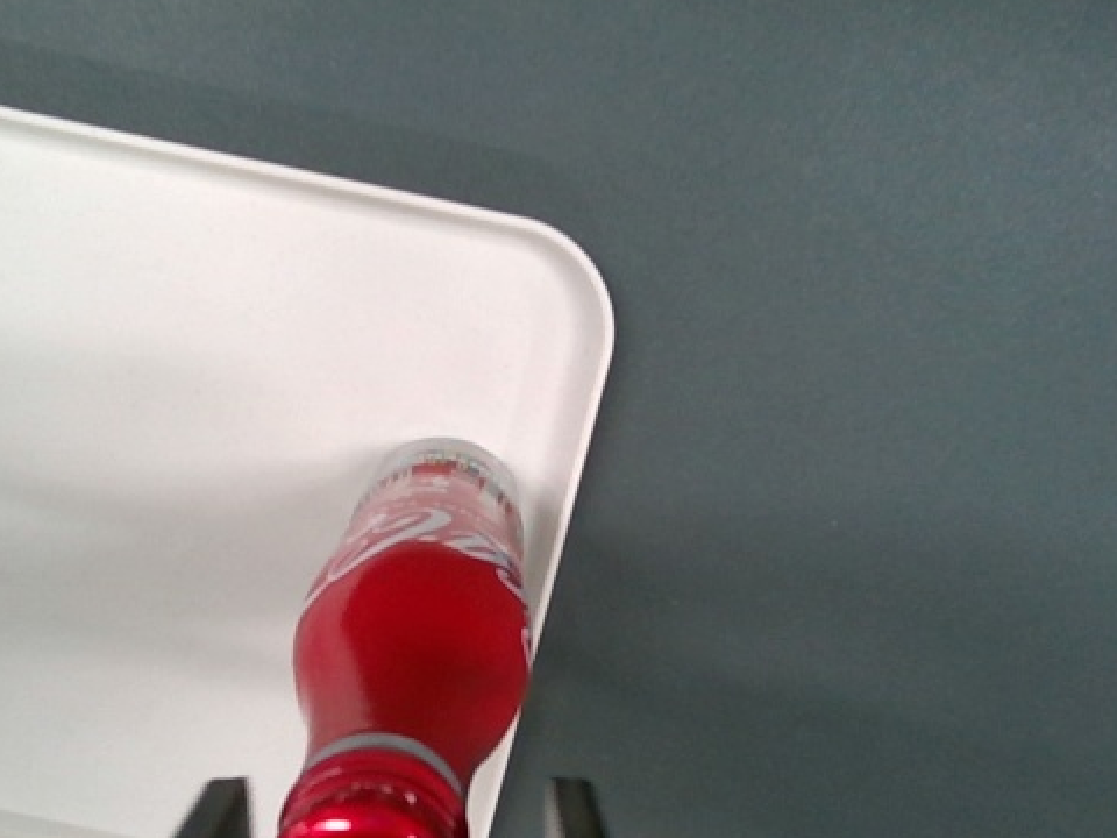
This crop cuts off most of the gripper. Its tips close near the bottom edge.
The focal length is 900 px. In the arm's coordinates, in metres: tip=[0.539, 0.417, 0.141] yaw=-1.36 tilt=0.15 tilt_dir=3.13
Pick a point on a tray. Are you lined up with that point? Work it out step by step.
Tray: pixel (40, 422)
Going straight down, the gripper lands at: (387, 823)
Error right in the image ~ -0.128 m
Error up in the image ~ 0.045 m
Image right, in the arm's axes = (cos(yaw), sin(yaw)) = (cos(-1.36), sin(-1.36)) = (0.209, -0.978)
Image up, in the arm's axes = (-sin(yaw), cos(yaw)) = (0.978, 0.209)
Move = error right * image right + error up * image up = -0.128 * (0.209, -0.978) + 0.045 * (0.978, 0.209) = (0.017, 0.135) m
Goal = tip + move = (0.539, 0.417) + (0.017, 0.135) = (0.556, 0.552) m
Distance to move = sqrt(0.017**2 + 0.135**2) = 0.136 m
Lined up (within 0.02 m)? 0.136 >= 0.02, so no
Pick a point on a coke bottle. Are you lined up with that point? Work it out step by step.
Coke bottle: pixel (406, 657)
Going straight down, the gripper lands at: (387, 823)
Error right in the image ~ 0.003 m
Error up in the image ~ 0.024 m
Image right, in the arm's axes = (cos(yaw), sin(yaw)) = (cos(-1.36), sin(-1.36)) = (0.209, -0.978)
Image up, in the arm's axes = (-sin(yaw), cos(yaw)) = (0.978, 0.209)
Move = error right * image right + error up * image up = 0.003 * (0.209, -0.978) + 0.024 * (0.978, 0.209) = (0.024, 0.002) m
Goal = tip + move = (0.539, 0.417) + (0.024, 0.002) = (0.563, 0.419) m
Distance to move = sqrt(0.024**2 + 0.002**2) = 0.024 m
Lined up (within 0.02 m)? 0.024 >= 0.02, so no
